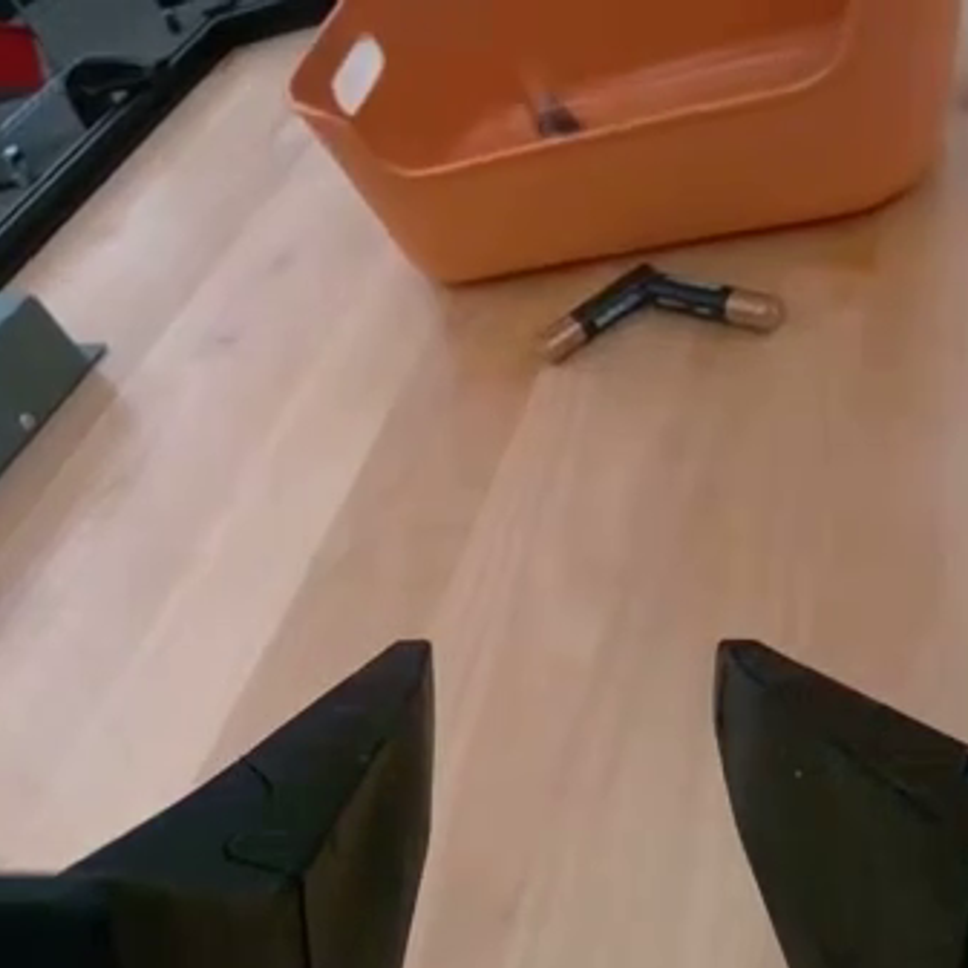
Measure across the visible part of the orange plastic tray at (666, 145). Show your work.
Real size ≈ 18.5 cm
Opposite edges: (324, 142), (940, 142)
Apparent size = 940 - 324 = 616 px
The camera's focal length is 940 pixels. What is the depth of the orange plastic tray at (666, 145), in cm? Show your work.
Depth = focal length * real size / apparent size = 940 * 18.5 / 616 = 28.2 cm
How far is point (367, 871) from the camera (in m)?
0.08
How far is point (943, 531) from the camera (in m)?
0.20
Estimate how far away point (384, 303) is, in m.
0.34
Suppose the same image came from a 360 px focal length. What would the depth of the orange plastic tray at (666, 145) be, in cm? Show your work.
Depth = focal length * real size / apparent size = 360 * 18.5 / 616 = 10.8 cm
